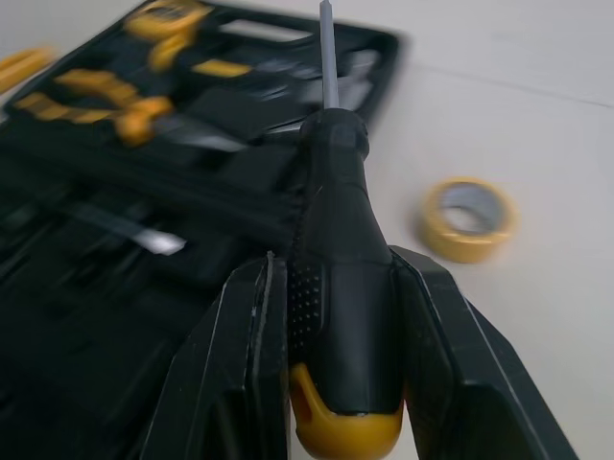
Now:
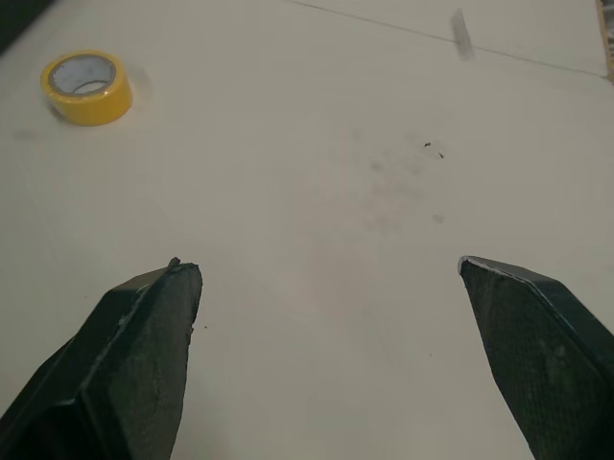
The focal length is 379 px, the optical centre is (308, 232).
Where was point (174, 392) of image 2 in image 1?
on the gripper
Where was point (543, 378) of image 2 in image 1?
on the gripper
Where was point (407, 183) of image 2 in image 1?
out of view
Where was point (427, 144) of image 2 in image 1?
out of view
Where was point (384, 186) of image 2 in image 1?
out of view
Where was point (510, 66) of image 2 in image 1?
out of view
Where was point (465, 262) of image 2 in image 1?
on the gripper
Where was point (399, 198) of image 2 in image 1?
out of view
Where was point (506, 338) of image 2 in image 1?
on the gripper
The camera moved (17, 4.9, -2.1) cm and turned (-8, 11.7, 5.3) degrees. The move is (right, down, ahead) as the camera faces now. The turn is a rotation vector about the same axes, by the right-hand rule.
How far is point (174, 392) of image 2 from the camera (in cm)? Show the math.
In image 1: it moves with the camera, so can't triangulate
Depth by eye ≈ 7.7 cm
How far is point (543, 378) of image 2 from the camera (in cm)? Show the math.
In image 1: it moves with the camera, so can't triangulate
Depth by eye ≈ 6.8 cm
